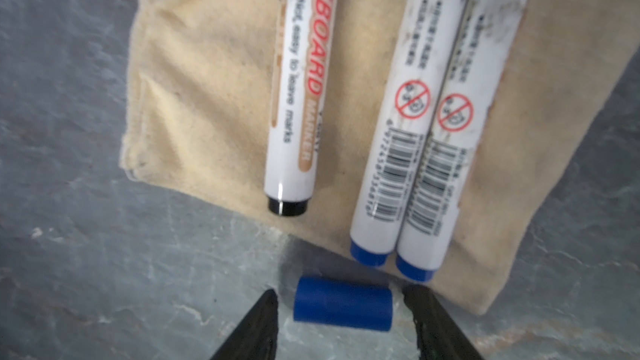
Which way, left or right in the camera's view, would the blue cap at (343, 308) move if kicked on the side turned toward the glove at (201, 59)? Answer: right
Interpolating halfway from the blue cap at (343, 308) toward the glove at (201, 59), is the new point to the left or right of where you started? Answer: left
